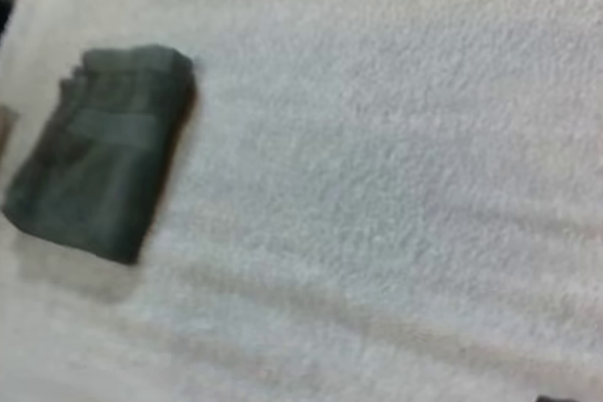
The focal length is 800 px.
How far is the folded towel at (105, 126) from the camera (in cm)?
57.2
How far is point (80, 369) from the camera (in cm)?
56.2
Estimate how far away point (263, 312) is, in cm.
47.5
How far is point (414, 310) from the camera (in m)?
0.414
